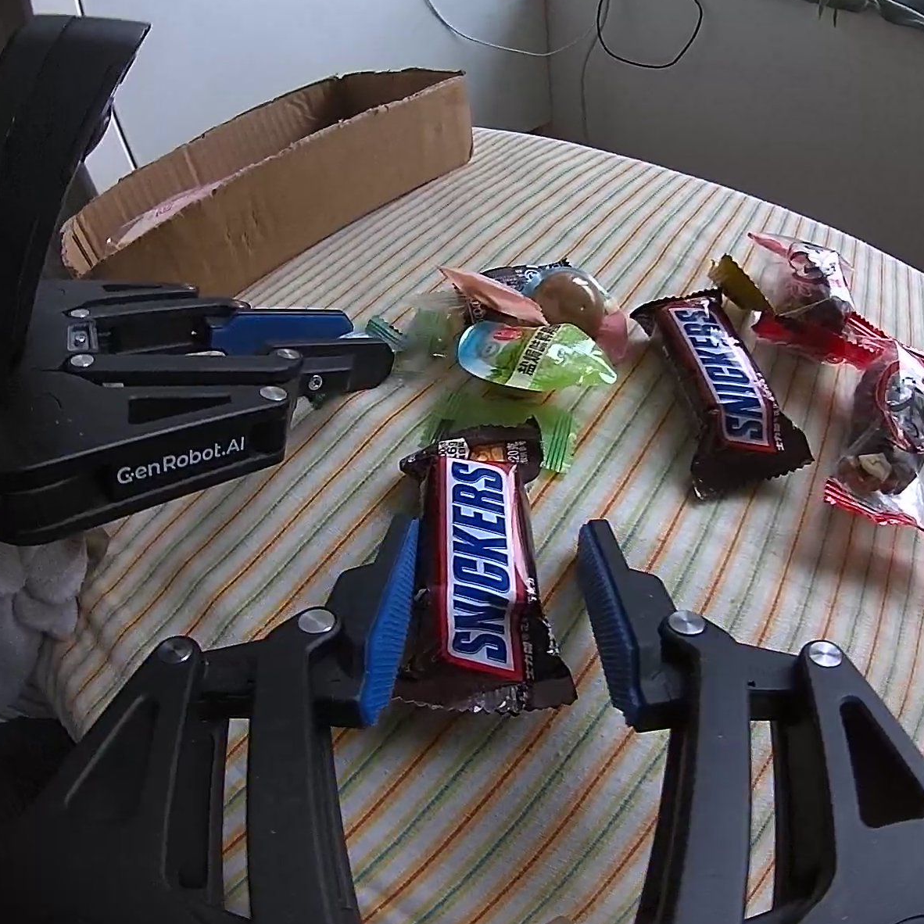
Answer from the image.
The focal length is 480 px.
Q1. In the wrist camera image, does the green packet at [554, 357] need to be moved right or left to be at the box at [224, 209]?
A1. Left.

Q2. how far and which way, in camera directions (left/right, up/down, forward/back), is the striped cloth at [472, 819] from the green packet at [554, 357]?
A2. Left: 2.4 cm / down: 11.2 cm / back: 6.8 cm.

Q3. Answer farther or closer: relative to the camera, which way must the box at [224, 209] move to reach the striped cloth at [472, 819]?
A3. Closer.

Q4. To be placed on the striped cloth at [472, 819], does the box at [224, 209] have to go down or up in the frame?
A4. Down.

